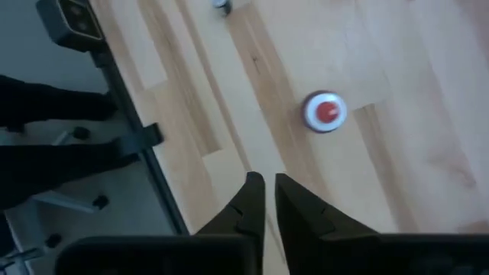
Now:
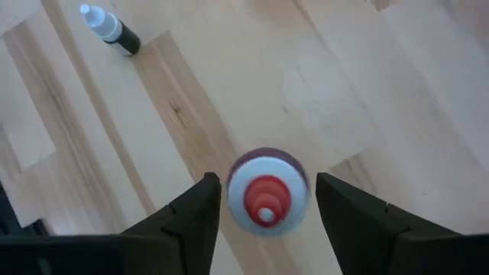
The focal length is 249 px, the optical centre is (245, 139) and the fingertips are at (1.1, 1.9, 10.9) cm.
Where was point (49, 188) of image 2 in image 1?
[162, 104]
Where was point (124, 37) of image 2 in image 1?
[226, 4]
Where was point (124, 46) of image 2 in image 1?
[224, 10]
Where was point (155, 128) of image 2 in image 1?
[238, 71]
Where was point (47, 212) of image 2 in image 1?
[161, 120]
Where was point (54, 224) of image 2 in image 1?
[165, 128]
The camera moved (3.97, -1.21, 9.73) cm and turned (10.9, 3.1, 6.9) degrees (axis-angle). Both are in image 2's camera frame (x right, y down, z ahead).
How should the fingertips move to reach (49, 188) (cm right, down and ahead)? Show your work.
In image 1: (162, 104)
Lens distortion: small
Corrected for the turn = (162, 104) rotated by (-10.9, -3.1, -6.9) degrees = (146, 162)
Disparity in x = 146 - 49 = 97 px
Pixels from centre = 146 - 245 = -99 px
Depth = (focal length * move right - pixels from centre * move ahead) / disparity = (249 * 3.97 - (-99) * 9.73) / 97 = (988.53 - (-963.27)) / 97 = 1951.8 / 97 = 20.1 cm
Right of the camera ~ -16.0 cm
Down from the camera ~ 4.0 cm
Offset = (right, down, depth) - fingertips = (-16.0, 4.0, 20.1) - (1.1, 1.9, 10.9) = (-17.1, 2.1, 9.2) cm
Is that point where the fingertips would close? no
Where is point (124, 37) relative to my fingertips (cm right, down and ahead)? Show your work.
In image 1: (226, 4)
Lens distortion: small
Corrected for the turn = (226, 4) rotated by (-10.9, -3.1, -6.9) degrees = (202, 63)
Disparity in x = 202 - 124 = 78 px
Pixels from centre = 202 - 245 = -43 px
Depth = (focal length * move right - pixels from centre * move ahead) / disparity = (249 * 3.97 - (-43) * 9.73) / 78 = (988.53 - (-418.39)) / 78 = 1406.92 / 78 = 18.0 cm
Right of the camera = (x - centre x) * depth / focal length = (124 - 245) * 18.0 / 249 = -8.7 cm
Down from the camera = (y - centre y) * depth / focal length = (37 - 139) * 18.0 / 249 = -7.4 cm
Offset = (right, down, depth) - fingertips = (-8.7, -7.4, 18.0) - (1.1, 1.9, 10.9) = (-9.8, -9.3, 7.1) cm
Is that point where the fingertips would close? no
